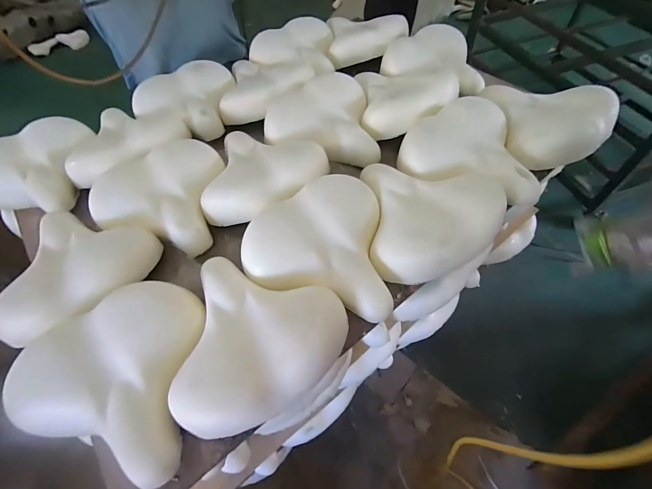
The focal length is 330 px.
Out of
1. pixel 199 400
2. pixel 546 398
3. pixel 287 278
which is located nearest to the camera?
pixel 199 400

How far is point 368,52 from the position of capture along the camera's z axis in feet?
2.705

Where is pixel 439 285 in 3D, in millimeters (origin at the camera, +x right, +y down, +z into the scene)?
(220, 80, 644)

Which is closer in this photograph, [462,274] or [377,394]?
[462,274]

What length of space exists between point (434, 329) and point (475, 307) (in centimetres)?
48.5

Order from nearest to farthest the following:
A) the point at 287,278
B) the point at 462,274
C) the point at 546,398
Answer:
the point at 287,278
the point at 462,274
the point at 546,398

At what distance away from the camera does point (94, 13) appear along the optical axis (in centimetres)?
84.8

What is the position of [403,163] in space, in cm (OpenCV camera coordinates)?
(14.5, -15.1, 61.6)

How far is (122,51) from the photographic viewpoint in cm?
92.2

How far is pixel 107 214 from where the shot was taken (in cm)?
59.4

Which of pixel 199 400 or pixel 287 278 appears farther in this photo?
pixel 287 278

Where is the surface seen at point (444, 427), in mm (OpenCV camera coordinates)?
(424, 654, 1181)

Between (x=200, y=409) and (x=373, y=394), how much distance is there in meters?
0.951

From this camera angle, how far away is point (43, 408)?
436mm

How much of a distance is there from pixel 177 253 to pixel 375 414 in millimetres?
915

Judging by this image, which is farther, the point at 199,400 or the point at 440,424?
the point at 440,424

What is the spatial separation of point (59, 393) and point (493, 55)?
257.8cm

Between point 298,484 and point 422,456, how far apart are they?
437 mm

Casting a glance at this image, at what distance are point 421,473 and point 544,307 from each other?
0.680 meters

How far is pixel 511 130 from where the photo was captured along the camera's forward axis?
0.664m

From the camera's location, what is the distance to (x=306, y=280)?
489 millimetres

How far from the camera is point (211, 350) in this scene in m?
0.429

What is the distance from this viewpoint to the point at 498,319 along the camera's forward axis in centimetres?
119.1
